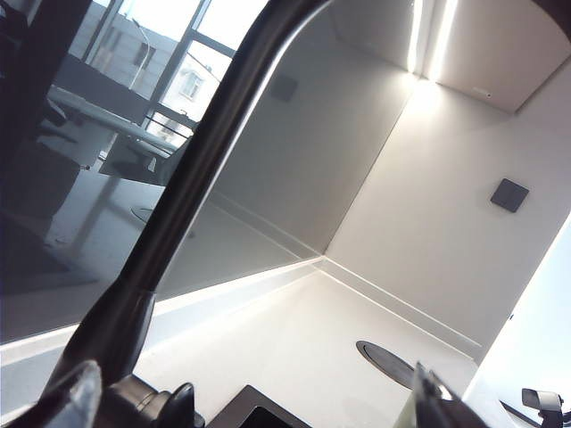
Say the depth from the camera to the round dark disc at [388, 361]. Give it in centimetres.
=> ~82.0 centimetres
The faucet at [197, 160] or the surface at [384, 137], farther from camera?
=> the surface at [384, 137]
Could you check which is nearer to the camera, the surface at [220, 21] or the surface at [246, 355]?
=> the surface at [220, 21]
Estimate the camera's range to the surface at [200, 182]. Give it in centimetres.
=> ~22.7 centimetres
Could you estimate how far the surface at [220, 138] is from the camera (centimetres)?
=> ~22.6 centimetres
